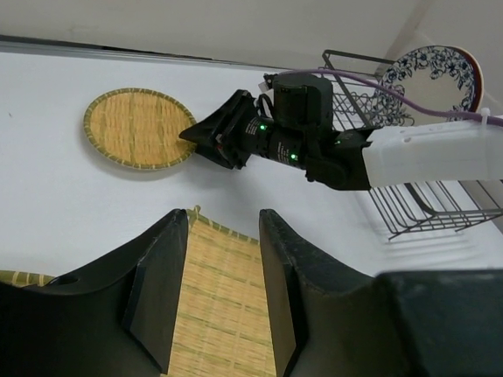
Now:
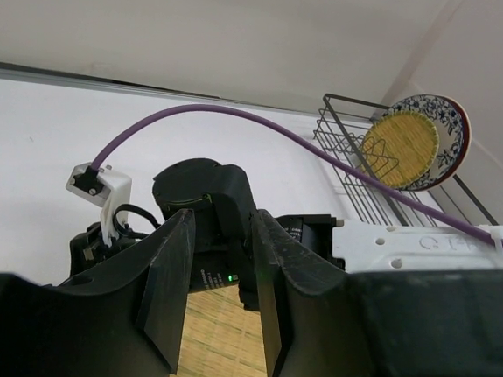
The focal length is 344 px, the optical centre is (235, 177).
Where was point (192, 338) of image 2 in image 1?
[190, 315]
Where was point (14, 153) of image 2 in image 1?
out of view
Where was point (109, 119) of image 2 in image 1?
[94, 88]
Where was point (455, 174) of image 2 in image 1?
hidden
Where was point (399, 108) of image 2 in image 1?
[405, 61]
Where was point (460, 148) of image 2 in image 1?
[471, 103]
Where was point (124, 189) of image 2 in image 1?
moved
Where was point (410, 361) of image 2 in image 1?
on the gripper
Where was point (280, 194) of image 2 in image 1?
hidden
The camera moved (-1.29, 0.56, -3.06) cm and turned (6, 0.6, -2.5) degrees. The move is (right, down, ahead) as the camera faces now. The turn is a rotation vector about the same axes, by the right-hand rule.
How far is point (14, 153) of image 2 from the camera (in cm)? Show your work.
Match in image 1: out of view, so can't triangulate
Depth ≈ 49.6 cm
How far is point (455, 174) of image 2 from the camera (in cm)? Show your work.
Match in image 1: hidden, so can't triangulate
Depth ≈ 83.0 cm
